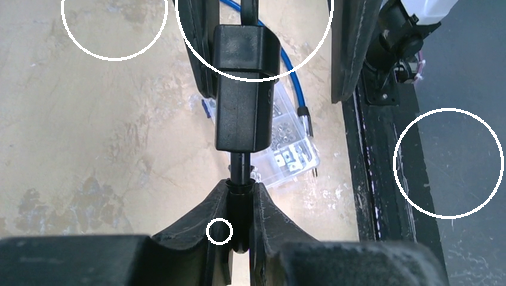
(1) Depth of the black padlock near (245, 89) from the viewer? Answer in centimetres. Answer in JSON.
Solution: {"answer_cm": 9.8}
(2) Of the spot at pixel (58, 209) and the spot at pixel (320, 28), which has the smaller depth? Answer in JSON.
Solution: {"answer": "spot at pixel (58, 209)"}
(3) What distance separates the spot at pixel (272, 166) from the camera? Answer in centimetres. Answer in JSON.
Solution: {"answer_cm": 41.3}
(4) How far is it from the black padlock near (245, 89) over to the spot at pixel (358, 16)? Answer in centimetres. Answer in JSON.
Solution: {"answer_cm": 5.0}
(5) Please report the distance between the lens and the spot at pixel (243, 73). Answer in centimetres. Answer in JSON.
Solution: {"answer_cm": 9.8}
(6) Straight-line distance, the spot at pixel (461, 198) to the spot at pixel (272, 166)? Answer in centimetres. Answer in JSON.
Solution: {"answer_cm": 36.5}
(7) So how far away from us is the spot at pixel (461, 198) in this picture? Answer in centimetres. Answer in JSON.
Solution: {"answer_cm": 47.2}
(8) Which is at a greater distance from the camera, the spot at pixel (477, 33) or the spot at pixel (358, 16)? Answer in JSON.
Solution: {"answer": "spot at pixel (477, 33)"}
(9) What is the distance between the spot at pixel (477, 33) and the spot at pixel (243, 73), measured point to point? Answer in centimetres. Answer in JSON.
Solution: {"answer_cm": 75.9}
